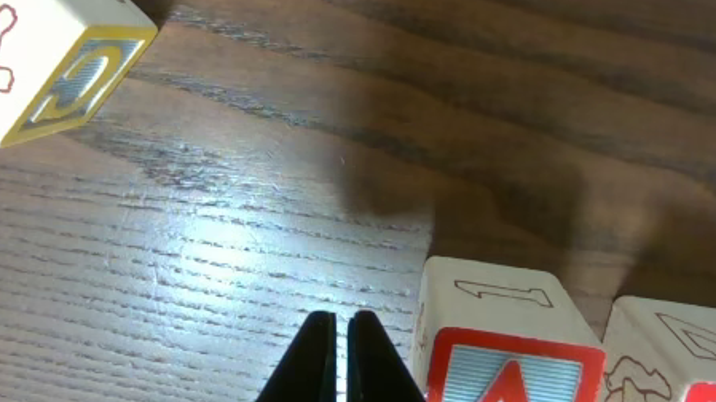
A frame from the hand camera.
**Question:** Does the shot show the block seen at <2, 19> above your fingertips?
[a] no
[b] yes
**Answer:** b

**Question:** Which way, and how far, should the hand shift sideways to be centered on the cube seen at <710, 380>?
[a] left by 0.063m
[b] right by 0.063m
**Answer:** b

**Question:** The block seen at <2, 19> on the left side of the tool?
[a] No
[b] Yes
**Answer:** b

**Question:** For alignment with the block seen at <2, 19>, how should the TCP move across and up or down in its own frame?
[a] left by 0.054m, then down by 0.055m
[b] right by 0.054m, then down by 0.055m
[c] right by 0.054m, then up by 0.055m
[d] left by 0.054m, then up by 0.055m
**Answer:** d

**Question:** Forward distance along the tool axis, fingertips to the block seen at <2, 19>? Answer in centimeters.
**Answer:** 1.4cm

